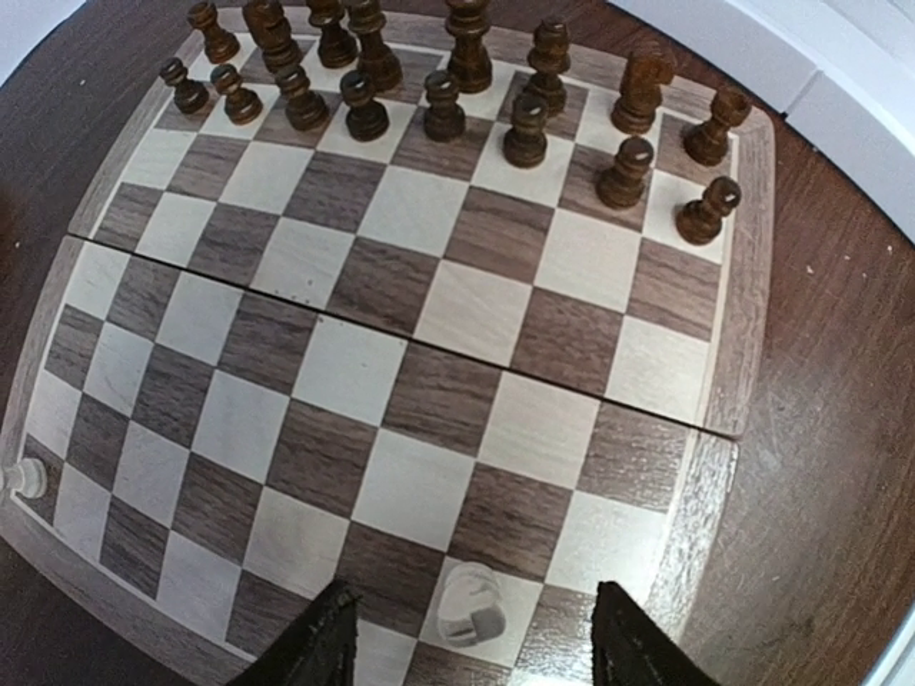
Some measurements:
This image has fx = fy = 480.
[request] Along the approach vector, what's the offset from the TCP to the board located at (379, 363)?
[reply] 6.9 centimeters
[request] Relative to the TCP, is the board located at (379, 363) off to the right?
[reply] no
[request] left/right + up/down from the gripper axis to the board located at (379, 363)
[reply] left by 3.0 centimeters, up by 2.5 centimeters
